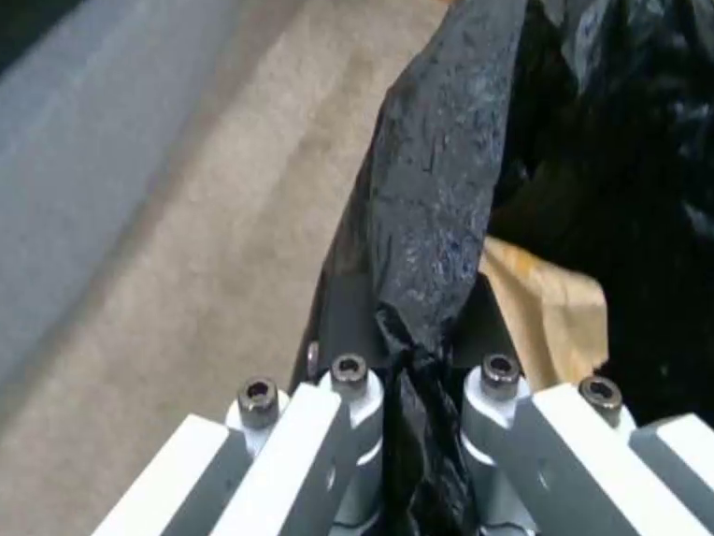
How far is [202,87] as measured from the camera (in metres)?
0.634

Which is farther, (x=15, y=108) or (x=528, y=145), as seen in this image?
(x=15, y=108)

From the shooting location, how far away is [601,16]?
0.143 meters

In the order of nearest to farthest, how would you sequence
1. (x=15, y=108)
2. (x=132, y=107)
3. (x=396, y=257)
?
(x=396, y=257) < (x=15, y=108) < (x=132, y=107)

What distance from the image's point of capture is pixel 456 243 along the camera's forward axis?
4.15 inches

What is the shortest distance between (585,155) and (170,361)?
429 millimetres

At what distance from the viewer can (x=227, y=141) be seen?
621mm

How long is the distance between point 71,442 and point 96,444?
0.88 inches

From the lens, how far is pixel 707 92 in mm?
162

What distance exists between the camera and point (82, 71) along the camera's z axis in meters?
0.400

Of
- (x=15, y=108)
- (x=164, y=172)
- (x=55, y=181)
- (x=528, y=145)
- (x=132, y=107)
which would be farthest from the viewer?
(x=164, y=172)

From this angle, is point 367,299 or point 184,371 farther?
point 184,371

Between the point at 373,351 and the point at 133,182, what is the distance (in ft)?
1.651

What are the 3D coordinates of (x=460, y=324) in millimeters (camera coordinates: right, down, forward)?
(23, 9, 104)

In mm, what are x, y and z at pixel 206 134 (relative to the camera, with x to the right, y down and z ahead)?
(-205, -136, 619)

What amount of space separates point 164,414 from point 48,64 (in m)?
0.259

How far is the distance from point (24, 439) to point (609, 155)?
0.501 meters

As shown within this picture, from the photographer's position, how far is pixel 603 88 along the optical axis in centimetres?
15.9

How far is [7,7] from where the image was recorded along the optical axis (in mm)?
338

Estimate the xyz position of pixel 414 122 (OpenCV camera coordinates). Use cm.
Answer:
(1.4, -2.8, 11.5)

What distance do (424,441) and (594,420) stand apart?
0.032 meters

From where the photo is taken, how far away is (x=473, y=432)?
0.297 feet
